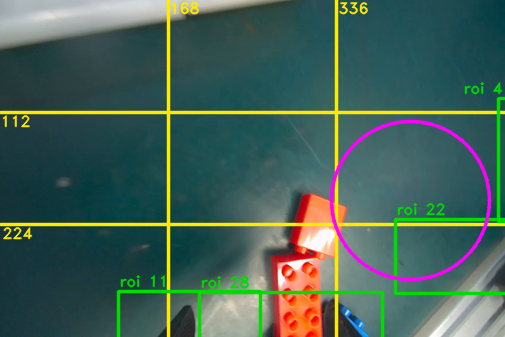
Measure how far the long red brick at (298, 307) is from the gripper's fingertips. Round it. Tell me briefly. 0.06 m from the fingertips.
